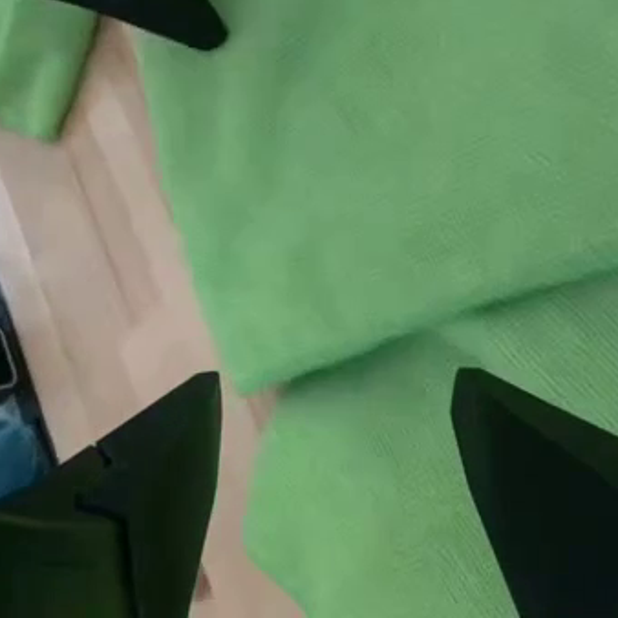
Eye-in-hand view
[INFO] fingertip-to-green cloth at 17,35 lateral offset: left: 5.7 in
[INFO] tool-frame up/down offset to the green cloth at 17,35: up: 2.9 in
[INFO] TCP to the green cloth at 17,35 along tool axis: 9.1 in
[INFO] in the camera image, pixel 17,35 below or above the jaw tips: above
